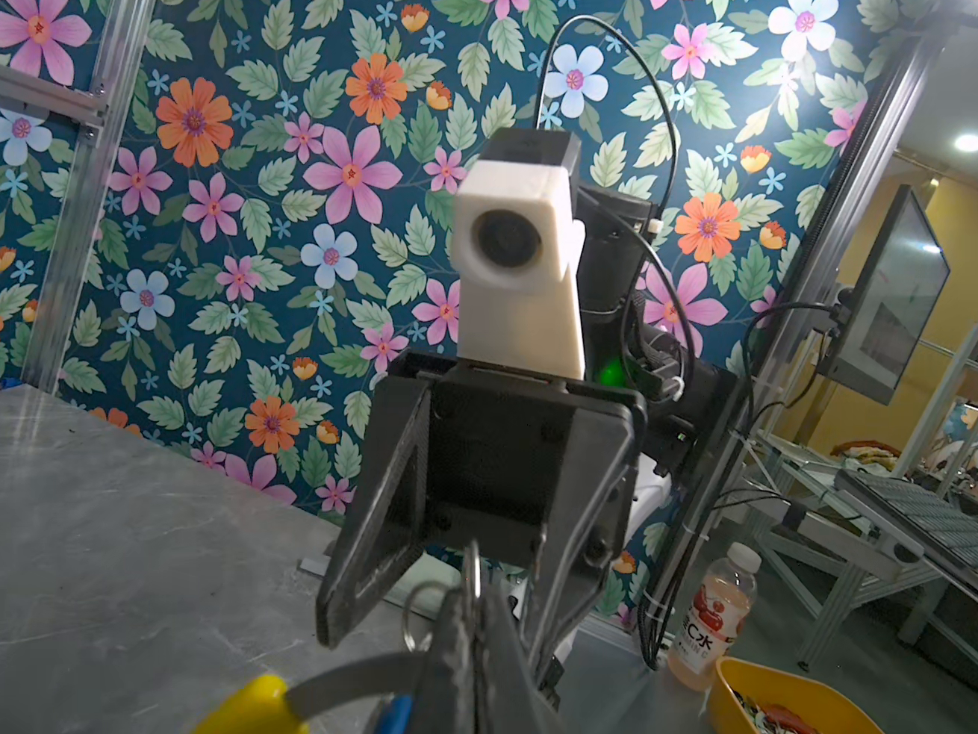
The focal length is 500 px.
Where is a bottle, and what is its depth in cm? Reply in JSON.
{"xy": [717, 614], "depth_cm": 68.2}
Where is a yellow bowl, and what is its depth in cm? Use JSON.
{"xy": [799, 723], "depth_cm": 68.9}
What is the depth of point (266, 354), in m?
0.782
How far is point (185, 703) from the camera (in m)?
0.432
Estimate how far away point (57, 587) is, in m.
0.481
